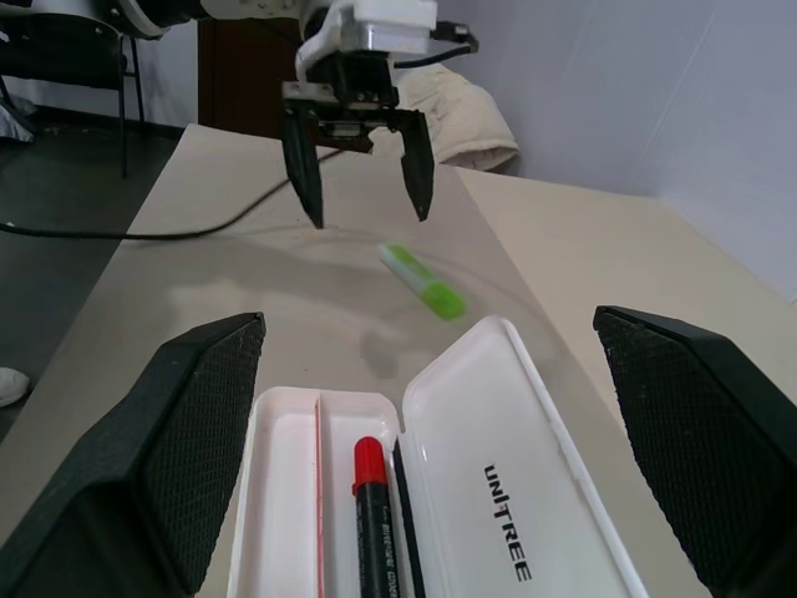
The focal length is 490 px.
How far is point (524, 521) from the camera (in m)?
0.193
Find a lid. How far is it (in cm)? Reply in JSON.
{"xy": [513, 522], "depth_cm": 19.8}
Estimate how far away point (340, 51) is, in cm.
25.0
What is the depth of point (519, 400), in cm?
21.8
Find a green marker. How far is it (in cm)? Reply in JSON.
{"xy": [436, 293], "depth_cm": 43.6}
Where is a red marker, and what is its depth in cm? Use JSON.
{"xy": [375, 520], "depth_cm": 23.5}
